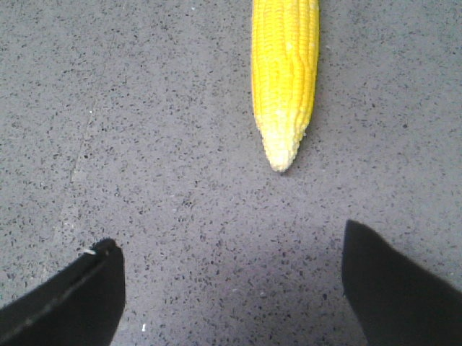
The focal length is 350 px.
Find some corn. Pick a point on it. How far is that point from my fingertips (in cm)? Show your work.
Where the fingertips would meet: pixel (237, 262), depth ≈ 11.7 cm
Corn: pixel (284, 24), depth ≈ 24.9 cm
Forward = object depth − fingertip depth = 24.9 − 11.7 = 13.2 cm
Right of the fingertips ≈ 3.6 cm
Down from the fingertips ≈ -12.9 cm
Straight-line distance = √(forward² + right² + down²) = √(13.2² + 3.6² + (-12.9)²) = 18.8 cm
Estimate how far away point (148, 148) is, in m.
0.261
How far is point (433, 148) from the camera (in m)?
0.256
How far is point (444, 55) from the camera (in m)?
0.293
